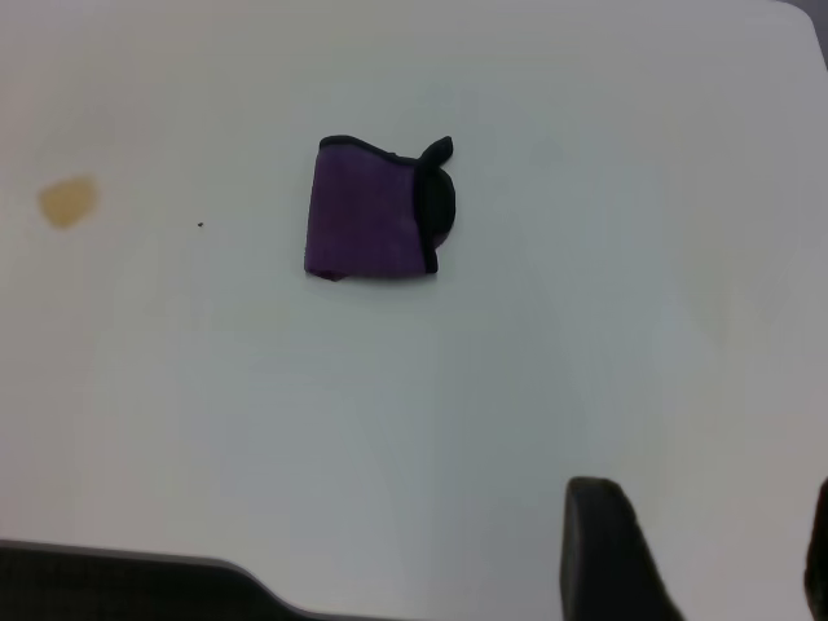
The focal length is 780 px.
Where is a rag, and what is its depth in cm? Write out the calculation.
Location: (369, 214)
Edge pixels: (310, 207), (456, 209)
Size in pixels = √((456 − 310)² + (209 − 207)²) = 146 px
Real size ≈ 11.3 cm
Depth = focal length × real size ÷ size in pixels = 780 × 11.3 ÷ 146 = 60.4 cm
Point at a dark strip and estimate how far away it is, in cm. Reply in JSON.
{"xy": [131, 582], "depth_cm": 45.4}
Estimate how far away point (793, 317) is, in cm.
56.4
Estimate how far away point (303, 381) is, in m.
0.526
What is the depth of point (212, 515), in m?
0.477
